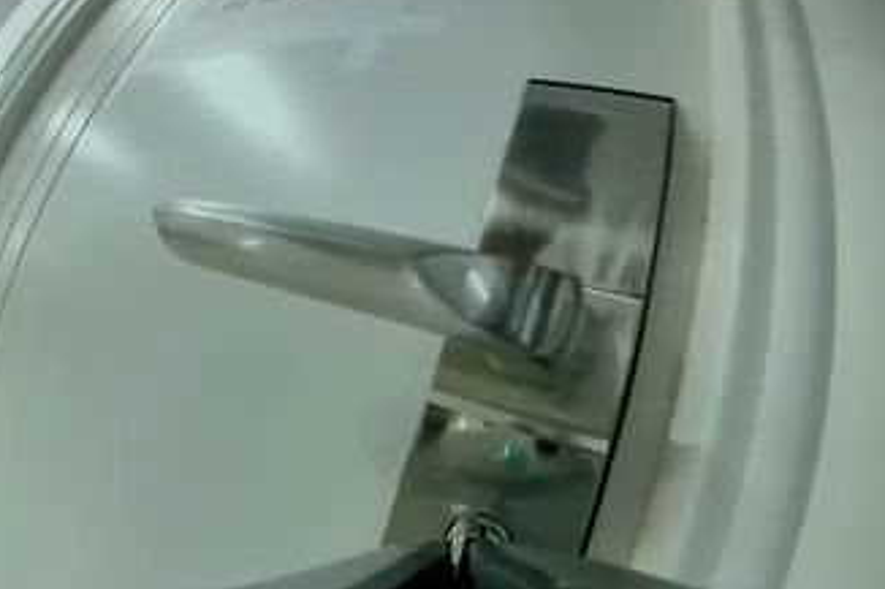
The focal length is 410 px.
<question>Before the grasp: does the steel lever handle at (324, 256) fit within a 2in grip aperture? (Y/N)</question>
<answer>Y.</answer>
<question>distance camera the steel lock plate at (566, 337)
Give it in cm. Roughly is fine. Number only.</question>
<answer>9</answer>
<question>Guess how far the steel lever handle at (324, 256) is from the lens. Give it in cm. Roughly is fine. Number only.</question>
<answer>10</answer>
